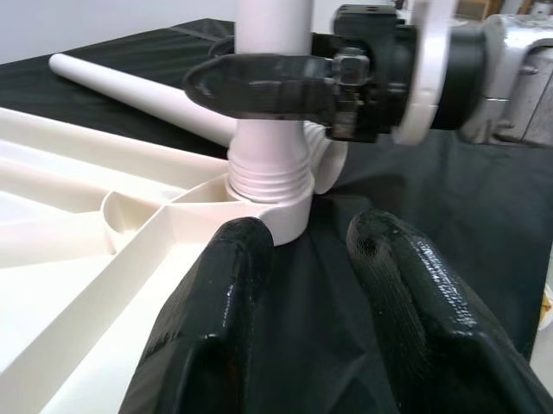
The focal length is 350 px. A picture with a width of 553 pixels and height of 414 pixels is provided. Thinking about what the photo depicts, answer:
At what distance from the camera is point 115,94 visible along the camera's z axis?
34.5cm

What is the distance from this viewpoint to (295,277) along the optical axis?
0.216 metres

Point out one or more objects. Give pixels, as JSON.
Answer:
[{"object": "corner socket", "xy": [263, 212]}]

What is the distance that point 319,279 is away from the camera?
216mm

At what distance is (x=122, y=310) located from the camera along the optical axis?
0.168 meters

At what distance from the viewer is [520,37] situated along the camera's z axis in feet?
0.450

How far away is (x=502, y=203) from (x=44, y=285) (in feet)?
1.010

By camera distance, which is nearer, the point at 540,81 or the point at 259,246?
the point at 259,246

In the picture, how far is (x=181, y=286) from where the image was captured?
2.70 inches

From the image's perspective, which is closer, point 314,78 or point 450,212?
point 314,78

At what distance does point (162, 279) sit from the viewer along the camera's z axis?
185 mm

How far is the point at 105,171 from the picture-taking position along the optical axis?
0.255 metres

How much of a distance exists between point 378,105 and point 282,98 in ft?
0.136

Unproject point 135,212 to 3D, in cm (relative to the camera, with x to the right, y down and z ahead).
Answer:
(-8.5, 0.4, 20.5)

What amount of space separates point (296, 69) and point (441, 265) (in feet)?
0.348

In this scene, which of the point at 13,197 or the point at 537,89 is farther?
the point at 13,197

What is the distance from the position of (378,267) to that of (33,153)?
0.963 feet

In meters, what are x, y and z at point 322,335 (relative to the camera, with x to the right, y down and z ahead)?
(0.023, 0.069, 0.185)
